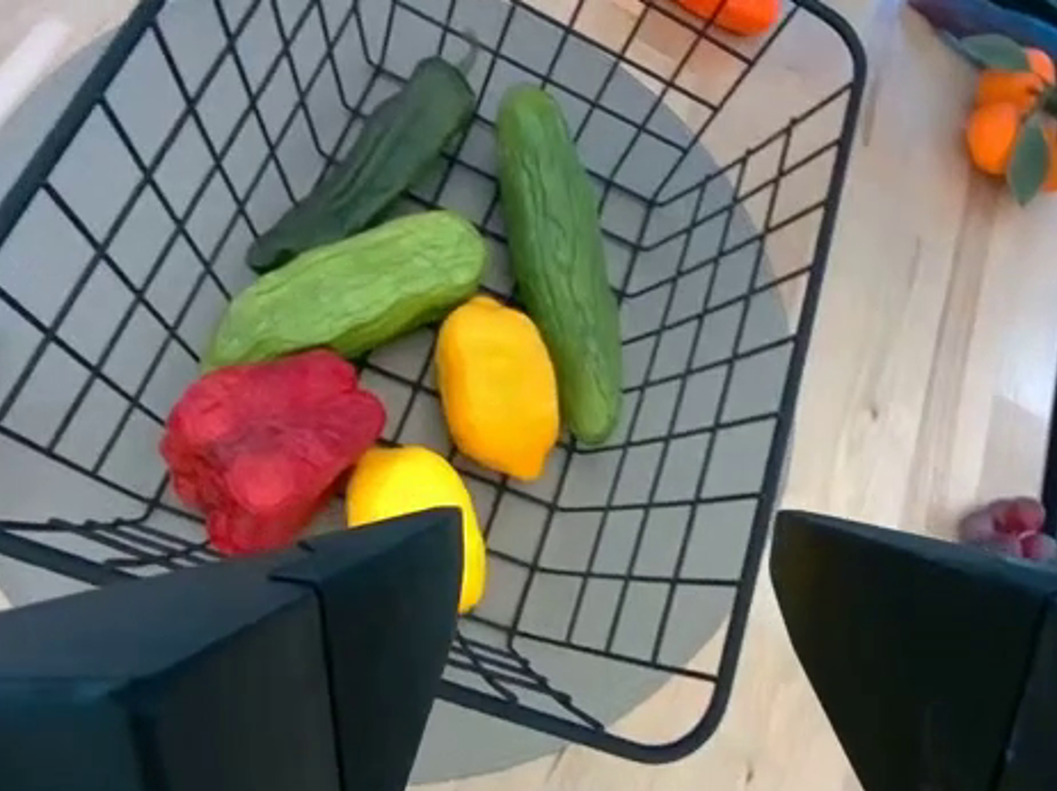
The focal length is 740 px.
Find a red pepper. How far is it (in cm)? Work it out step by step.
Location: (277, 421)
Endpoints: (185, 502), (355, 381)
Size in pixels = sqrt((355 - 185)^2 + (502 - 381)^2) = 209 px
Actual size: about 7.6 cm
Distance from the camera = focal length * actual size / size in pixels = 740 * 7.6 / 209 = 26.9 cm
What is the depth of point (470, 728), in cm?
30.0
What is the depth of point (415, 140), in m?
0.32
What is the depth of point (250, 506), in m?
0.24
